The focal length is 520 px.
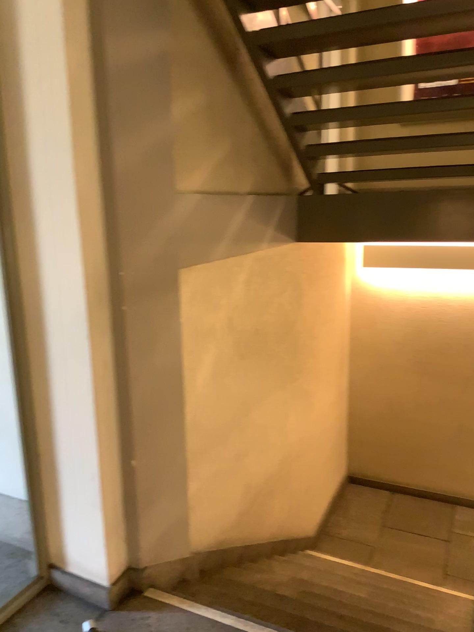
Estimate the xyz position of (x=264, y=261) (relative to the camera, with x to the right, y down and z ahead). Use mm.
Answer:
(204, -342, 3795)

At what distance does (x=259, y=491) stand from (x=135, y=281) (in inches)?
89.7

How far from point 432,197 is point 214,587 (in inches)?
113

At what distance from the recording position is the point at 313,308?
4.62 m

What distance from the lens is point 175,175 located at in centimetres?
267

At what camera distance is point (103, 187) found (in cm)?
214

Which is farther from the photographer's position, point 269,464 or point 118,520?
point 269,464

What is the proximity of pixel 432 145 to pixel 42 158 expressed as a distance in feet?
8.02

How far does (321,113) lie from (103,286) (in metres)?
1.85

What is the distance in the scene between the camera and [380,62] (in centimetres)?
279

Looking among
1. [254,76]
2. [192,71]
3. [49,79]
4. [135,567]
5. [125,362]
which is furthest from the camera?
[254,76]

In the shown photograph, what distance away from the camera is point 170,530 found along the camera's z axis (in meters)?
2.71

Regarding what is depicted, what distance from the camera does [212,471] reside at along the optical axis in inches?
129

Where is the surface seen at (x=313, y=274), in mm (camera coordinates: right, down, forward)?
(685, -309, 4637)

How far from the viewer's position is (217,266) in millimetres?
3184

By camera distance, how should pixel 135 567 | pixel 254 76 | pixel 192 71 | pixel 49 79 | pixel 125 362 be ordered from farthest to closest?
pixel 254 76 > pixel 192 71 > pixel 135 567 > pixel 125 362 > pixel 49 79

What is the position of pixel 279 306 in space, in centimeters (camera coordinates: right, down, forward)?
(33, -2, 404)

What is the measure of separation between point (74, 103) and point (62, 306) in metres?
0.80

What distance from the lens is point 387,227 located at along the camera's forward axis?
380cm

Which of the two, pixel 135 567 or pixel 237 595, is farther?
pixel 237 595

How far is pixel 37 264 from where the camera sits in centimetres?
215

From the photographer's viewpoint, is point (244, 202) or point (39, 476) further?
point (244, 202)

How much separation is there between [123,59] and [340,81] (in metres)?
1.37
